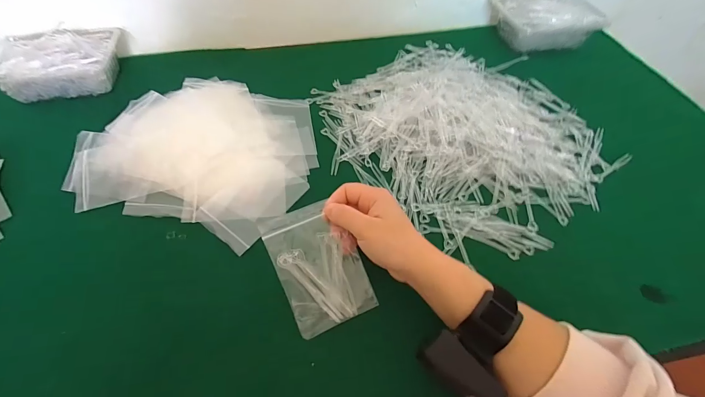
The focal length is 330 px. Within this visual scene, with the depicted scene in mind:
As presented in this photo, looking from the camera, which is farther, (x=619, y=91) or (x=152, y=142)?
(x=619, y=91)

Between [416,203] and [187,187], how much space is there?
0.28 meters

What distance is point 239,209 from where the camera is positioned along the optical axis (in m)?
0.40

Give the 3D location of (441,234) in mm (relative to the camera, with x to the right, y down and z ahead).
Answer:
(105, 42, 393)

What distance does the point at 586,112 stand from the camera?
0.60 m

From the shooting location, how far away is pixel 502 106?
492mm

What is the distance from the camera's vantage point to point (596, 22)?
0.57 m

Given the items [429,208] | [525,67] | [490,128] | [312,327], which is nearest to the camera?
[312,327]

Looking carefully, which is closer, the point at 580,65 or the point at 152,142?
the point at 152,142

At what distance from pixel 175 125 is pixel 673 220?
668mm

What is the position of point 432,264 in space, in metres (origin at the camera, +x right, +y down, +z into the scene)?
(0.070, 0.058, 0.293)

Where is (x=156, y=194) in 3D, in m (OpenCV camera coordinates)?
(-0.236, -0.004, 0.402)

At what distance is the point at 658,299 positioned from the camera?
13.72 inches

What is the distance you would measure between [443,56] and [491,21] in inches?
6.31

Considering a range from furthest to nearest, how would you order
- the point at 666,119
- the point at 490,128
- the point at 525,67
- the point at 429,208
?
the point at 525,67
the point at 666,119
the point at 490,128
the point at 429,208

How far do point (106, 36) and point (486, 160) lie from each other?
60.0 cm

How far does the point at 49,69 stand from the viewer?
1.540ft

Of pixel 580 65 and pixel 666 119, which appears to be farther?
pixel 580 65

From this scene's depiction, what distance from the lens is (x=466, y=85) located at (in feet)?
1.68

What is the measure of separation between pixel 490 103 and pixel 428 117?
10.3cm

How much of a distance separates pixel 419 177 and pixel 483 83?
0.691 ft

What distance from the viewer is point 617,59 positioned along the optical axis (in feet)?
2.01

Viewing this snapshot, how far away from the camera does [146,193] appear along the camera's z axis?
1.320ft
